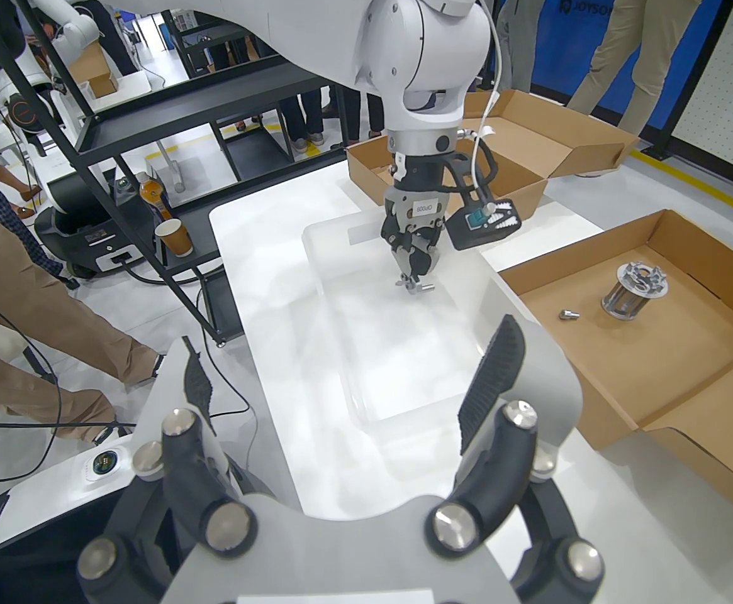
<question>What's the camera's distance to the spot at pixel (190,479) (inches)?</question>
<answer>2.6 in</answer>
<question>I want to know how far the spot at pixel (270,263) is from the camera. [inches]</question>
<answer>20.6 in</answer>
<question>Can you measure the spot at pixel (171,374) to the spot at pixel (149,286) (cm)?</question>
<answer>170.8 cm</answer>
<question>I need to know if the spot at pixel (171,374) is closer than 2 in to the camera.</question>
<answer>no</answer>
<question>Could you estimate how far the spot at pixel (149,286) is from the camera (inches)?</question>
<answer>57.4 in</answer>
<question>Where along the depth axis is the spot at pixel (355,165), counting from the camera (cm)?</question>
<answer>61.9 cm</answer>
